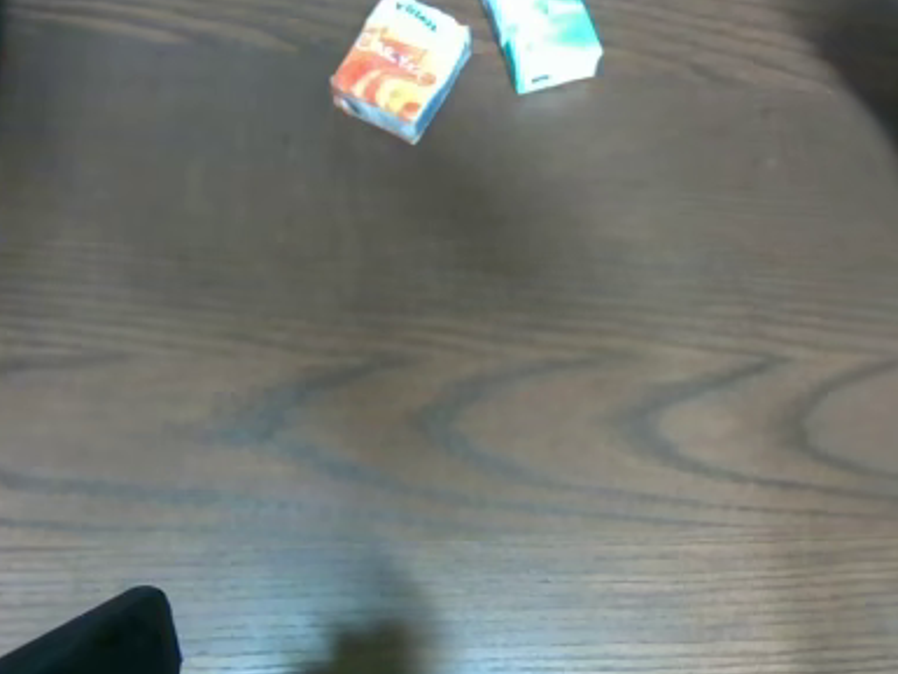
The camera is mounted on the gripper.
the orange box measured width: 2.2 inches
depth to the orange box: 16.6 inches
